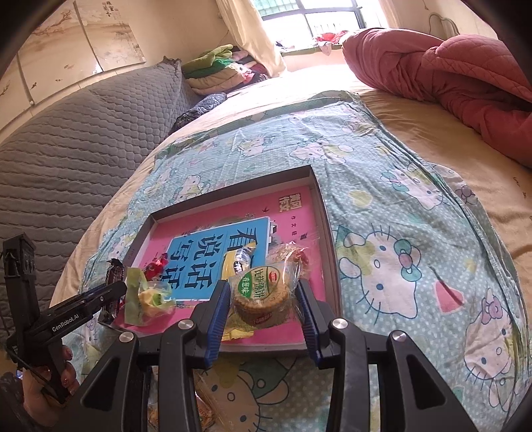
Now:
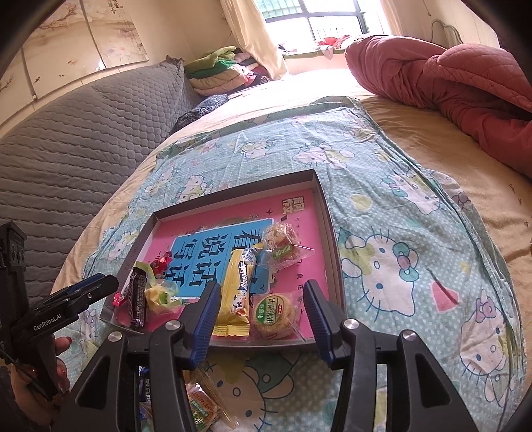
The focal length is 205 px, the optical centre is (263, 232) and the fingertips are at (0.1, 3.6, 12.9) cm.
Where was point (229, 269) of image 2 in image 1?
[225, 270]
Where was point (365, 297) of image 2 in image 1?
[364, 299]
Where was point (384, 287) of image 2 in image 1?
[385, 288]
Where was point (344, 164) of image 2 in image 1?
[343, 159]
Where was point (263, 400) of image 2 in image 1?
[258, 406]
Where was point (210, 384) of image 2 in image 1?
[204, 388]
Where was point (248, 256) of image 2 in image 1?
[242, 256]
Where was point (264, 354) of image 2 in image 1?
[259, 359]
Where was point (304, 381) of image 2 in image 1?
[300, 387]
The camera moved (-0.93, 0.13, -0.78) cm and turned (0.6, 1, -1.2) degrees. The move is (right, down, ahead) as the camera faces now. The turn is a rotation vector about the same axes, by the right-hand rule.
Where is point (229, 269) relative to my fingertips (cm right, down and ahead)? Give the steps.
Same point in image 1: (225, 270)
Lens distortion: small
Without the rotation = (225, 270) rotated by (-0.6, -1, 1.2) degrees = (220, 272)
Shift in x = 220 - 229 = -9 px, too small to triangulate
Estimated depth ≈ 19.0 cm
Right of the camera = (x - centre x) * depth / focal length = (229 - 263) * 19.0 / 205 = -3.2 cm
Down from the camera = (y - centre y) * depth / focal length = (269 - 232) * 19.0 / 205 = 3.4 cm
From the fingertips = (right, down, depth) - fingertips = (-3.2, 3.4, 19.0) - (0.1, 3.6, 12.9) = (-3.3, -0.2, 6.1) cm
Would the fingertips close on that exact spot? no
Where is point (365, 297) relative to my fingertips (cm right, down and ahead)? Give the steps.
Same point in image 1: (364, 299)
Lens distortion: too large to triangulate
Estimated depth ≈ 16.1 cm
Right of the camera ≈ 9.2 cm
Down from the camera ≈ 5.9 cm
From the fingertips = (right, down, depth) - fingertips = (9.2, 5.9, 16.1) - (0.1, 3.6, 12.9) = (9.1, 2.3, 3.2) cm
Would the fingertips close on that exact spot? no
